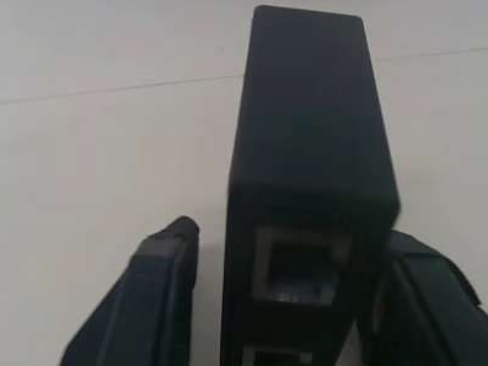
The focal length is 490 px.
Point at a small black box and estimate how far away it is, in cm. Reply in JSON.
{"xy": [314, 205], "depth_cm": 6.7}
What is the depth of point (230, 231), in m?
0.071
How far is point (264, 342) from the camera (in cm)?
8.5
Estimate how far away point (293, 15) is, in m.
0.104
